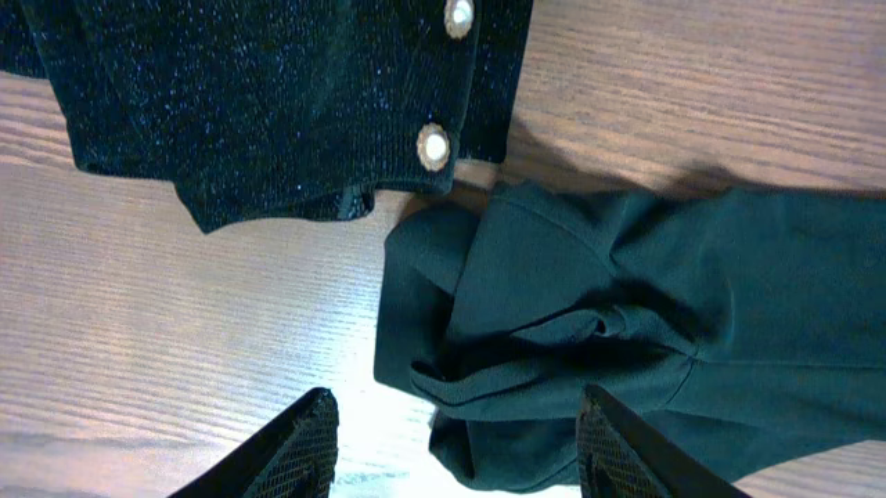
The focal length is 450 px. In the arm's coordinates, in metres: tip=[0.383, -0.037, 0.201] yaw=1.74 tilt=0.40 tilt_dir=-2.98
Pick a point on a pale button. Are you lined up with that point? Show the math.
Pale button: at (432, 144)
Going straight down, the gripper lands at: (443, 286)
Error right in the picture ≈ -0.006 m
Error up in the picture ≈ 0.078 m
Picture right, in the arm's axes = (cos(yaw), sin(yaw)) = (cos(1.74), sin(1.74)) = (-0.168, 0.986)
Picture up, in the arm's axes = (-sin(yaw), cos(yaw)) = (-0.986, -0.168)
Move = error right × picture right + error up × picture up = -0.006 × (-0.168, 0.986) + 0.078 × (-0.986, -0.168) = (-0.076, -0.019) m
New position = tip + move = (0.383, -0.037) + (-0.076, -0.019) = (0.307, -0.056) m
Length of the move = √((-0.076)² + (-0.019)²) = 0.078 m
Lined up (within 0.02 m)? 0.078 ≥ 0.02, so no
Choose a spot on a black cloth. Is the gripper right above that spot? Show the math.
Black cloth: at (259, 101)
Going straight down, the gripper lands at: (443, 286)
Error right in the picture ≈ -0.104 m
Error up in the picture ≈ 0.106 m
Picture right, in the arm's axes = (cos(yaw), sin(yaw)) = (cos(1.74), sin(1.74)) = (-0.168, 0.986)
Picture up, in the arm's axes = (-sin(yaw), cos(yaw)) = (-0.986, -0.168)
Move = error right × picture right + error up × picture up = -0.104 × (-0.168, 0.986) + 0.106 × (-0.986, -0.168) = (-0.087, -0.120) m
New position = tip + move = (0.383, -0.037) + (-0.087, -0.120) = (0.296, -0.157) m
Length of the move = √((-0.087)² + (-0.120)²) = 0.148 m
Lined up (within 0.02 m)? 0.148 ≥ 0.02, so no
